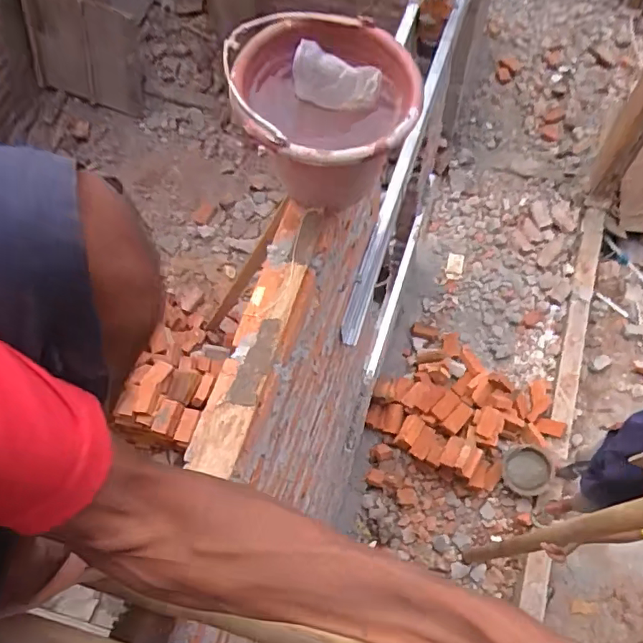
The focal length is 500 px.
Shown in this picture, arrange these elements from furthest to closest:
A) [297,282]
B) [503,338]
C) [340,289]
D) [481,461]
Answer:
[503,338] > [481,461] > [340,289] > [297,282]

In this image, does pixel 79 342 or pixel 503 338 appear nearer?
pixel 79 342

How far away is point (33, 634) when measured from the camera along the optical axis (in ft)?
1.609

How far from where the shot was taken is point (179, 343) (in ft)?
8.882

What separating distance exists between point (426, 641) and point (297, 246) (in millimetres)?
611

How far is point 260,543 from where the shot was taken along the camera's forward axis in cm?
27.1

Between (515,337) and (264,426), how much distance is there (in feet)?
7.681

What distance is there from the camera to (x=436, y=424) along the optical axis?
2383 millimetres

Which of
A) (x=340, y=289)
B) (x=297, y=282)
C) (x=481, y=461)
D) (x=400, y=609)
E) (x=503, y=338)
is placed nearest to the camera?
(x=400, y=609)

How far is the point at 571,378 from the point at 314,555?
8.754 feet

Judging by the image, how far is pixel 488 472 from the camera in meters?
2.318

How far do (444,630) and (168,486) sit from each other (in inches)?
6.91

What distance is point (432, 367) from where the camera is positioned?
8.492ft

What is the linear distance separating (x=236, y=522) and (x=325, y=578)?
0.198ft

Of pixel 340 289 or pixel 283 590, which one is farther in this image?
pixel 340 289

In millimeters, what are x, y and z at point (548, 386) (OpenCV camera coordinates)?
(1209, 355, 2578)

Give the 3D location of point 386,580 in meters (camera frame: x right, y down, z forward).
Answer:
(0.036, 0.146, 0.258)

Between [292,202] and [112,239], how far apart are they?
586 mm

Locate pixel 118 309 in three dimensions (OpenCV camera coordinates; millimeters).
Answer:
(-103, -3, 270)

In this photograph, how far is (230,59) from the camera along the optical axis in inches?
30.19

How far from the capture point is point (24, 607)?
47.9 centimetres

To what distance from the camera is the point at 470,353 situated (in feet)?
9.112

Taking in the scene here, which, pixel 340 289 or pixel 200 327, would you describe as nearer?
pixel 340 289
